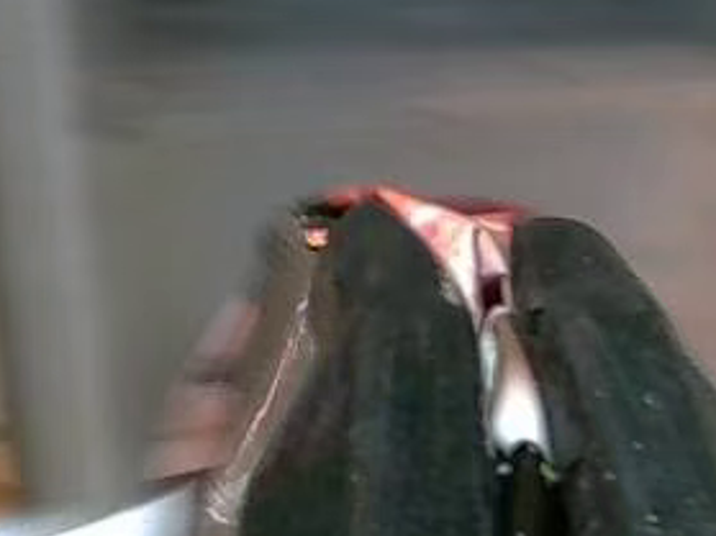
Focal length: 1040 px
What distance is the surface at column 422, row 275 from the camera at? 7.8 cm
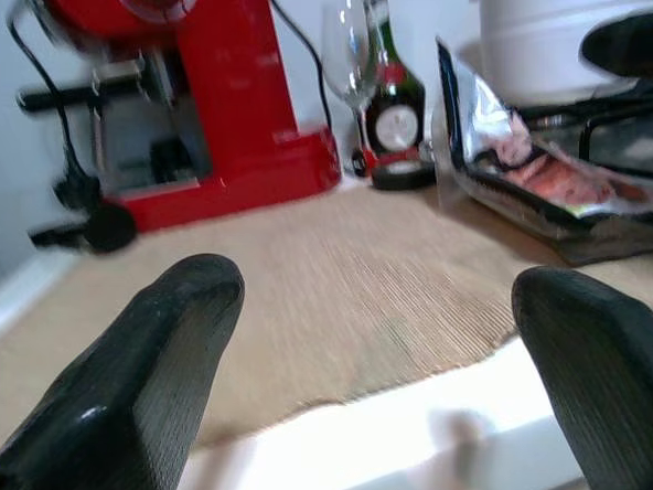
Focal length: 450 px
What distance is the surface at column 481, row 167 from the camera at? 30.4 cm
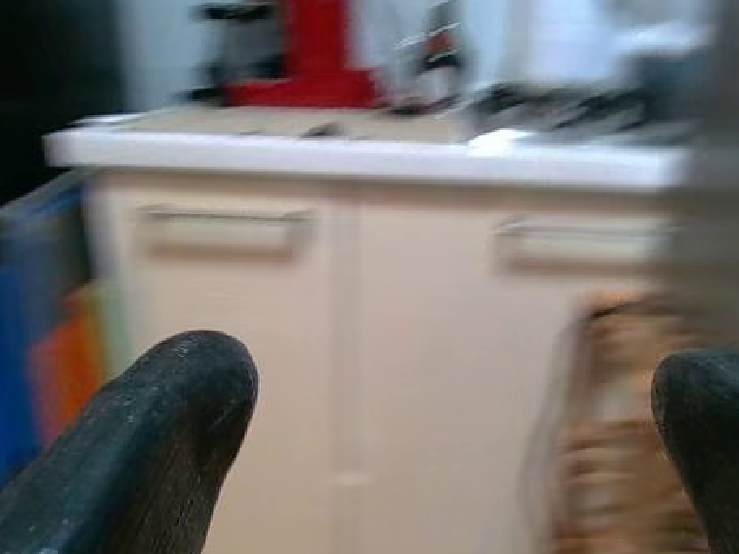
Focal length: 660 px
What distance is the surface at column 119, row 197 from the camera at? 83.2 cm
